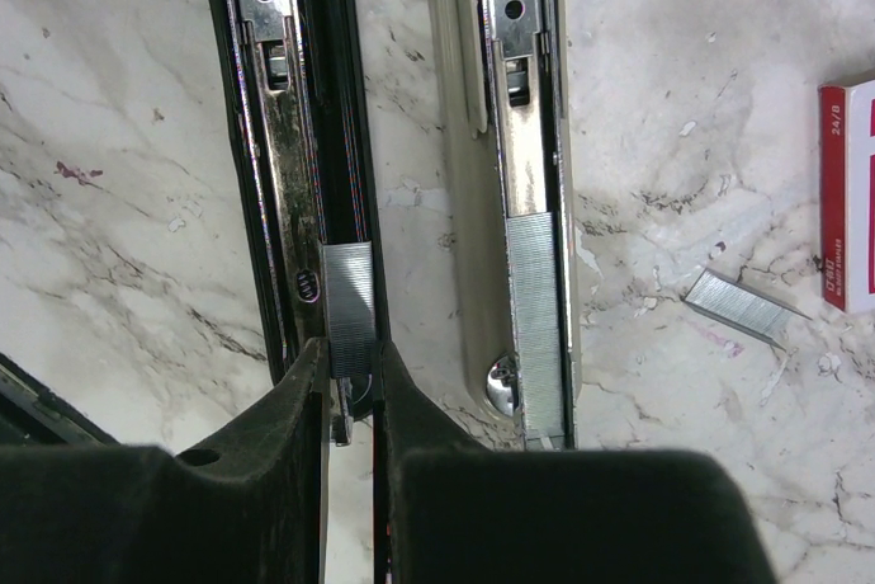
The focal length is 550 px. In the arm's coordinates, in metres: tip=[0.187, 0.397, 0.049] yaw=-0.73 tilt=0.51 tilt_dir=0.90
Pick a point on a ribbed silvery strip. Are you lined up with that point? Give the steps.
Ribbed silvery strip: at (345, 257)
Spot straight below the gripper: (365, 302)
Offset right in the picture ≈ -0.003 m
Offset up in the picture ≈ 0.027 m
Picture right, in the arm's axes = (cos(yaw), sin(yaw)) = (cos(-0.73), sin(-0.73)) = (0.745, -0.667)
Picture up, in the arm's axes = (-sin(yaw), cos(yaw)) = (0.667, 0.745)
Move = offset right * picture right + offset up * picture up = -0.003 * (0.745, -0.667) + 0.027 * (0.667, 0.745) = (0.016, 0.022) m
Goal = tip + move = (0.187, 0.397) + (0.016, 0.022) = (0.203, 0.419) m
Distance to move = sqrt(0.016^2 + 0.022^2) = 0.027 m
Lined up (within 0.02 m)? 0.027 >= 0.02, so no
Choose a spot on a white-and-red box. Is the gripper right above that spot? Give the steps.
White-and-red box: at (869, 98)
Spot straight below the gripper: (365, 302)
Offset right in the picture ≈ 0.132 m
Offset up in the picture ≈ 0.064 m
Picture right, in the arm's axes = (cos(yaw), sin(yaw)) = (cos(-0.73), sin(-0.73)) = (0.745, -0.667)
Picture up, in the arm's axes = (-sin(yaw), cos(yaw)) = (0.667, 0.745)
Move = offset right * picture right + offset up * picture up = 0.132 * (0.745, -0.667) + 0.064 * (0.667, 0.745) = (0.141, -0.040) m
Goal = tip + move = (0.187, 0.397) + (0.141, -0.040) = (0.328, 0.357) m
Distance to move = sqrt(0.141^2 + (-0.040)^2) = 0.147 m
Lined up (within 0.02 m)? 0.147 >= 0.02, so no
